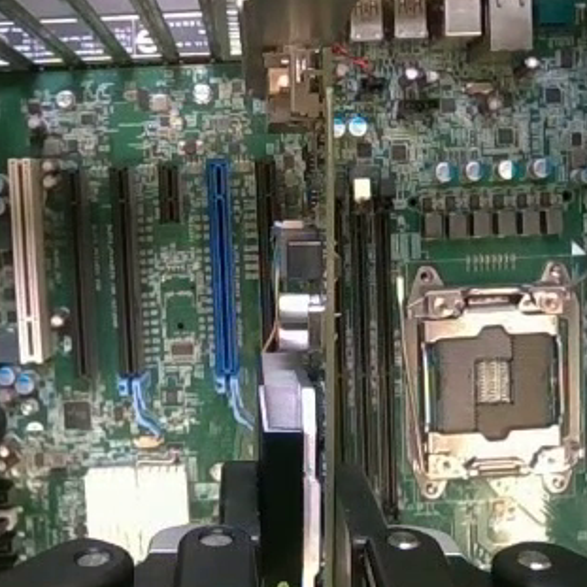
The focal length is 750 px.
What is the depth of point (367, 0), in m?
0.296
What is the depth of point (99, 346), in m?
0.322
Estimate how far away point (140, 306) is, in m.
0.321
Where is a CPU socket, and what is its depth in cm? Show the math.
Pixel: (497, 363)
Edges: (491, 287), (496, 474)
Size in pixels = sqrt((496 - 491)**2 + (474 - 287)**2) = 187 px
Real size ~ 8.2 cm
Depth = focal length * real size / size in pixels = 750 * 8.2 / 187 = 32.9 cm
